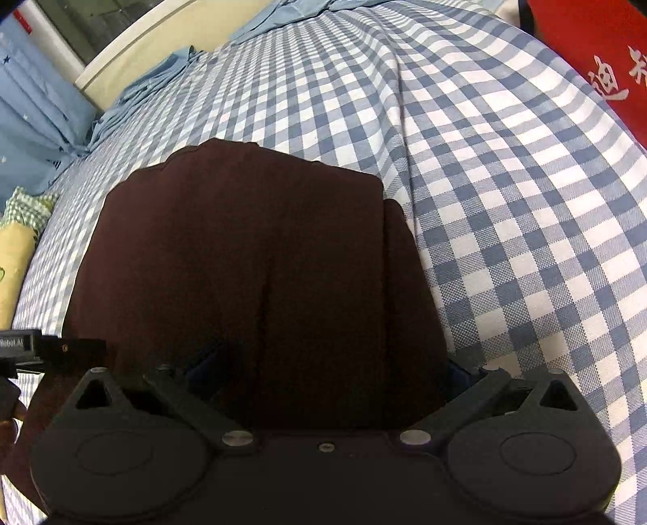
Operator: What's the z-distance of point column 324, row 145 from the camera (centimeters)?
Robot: ~26.2 centimeters
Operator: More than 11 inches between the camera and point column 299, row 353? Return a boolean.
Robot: false
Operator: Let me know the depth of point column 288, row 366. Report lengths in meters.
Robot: ~0.120 meters
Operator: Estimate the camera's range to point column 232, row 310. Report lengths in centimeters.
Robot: ~13.2 centimeters
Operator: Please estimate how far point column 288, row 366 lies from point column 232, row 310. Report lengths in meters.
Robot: ~0.037 meters
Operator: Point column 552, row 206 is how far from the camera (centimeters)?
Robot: ~15.6 centimeters
